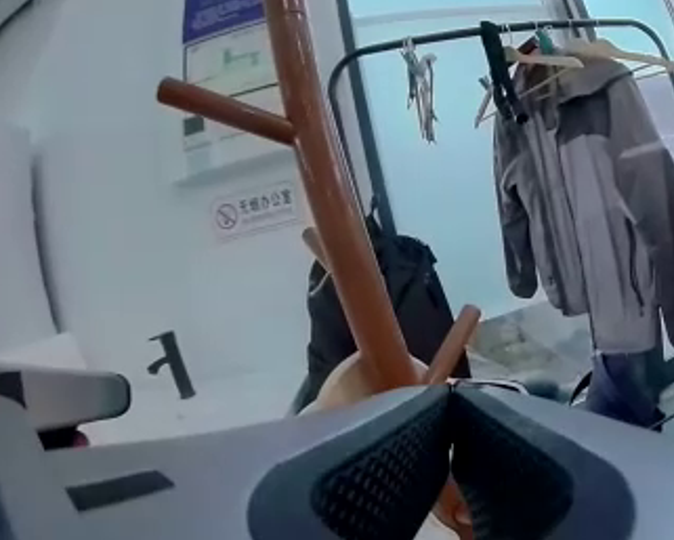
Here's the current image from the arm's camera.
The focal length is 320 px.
Camera-to-coat rack at pixel column 309, row 97 range (m)? No need to be exact.
0.20 m.
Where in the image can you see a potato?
Not in this picture.
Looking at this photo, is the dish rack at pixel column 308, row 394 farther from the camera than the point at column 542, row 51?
No dish rack in this image.
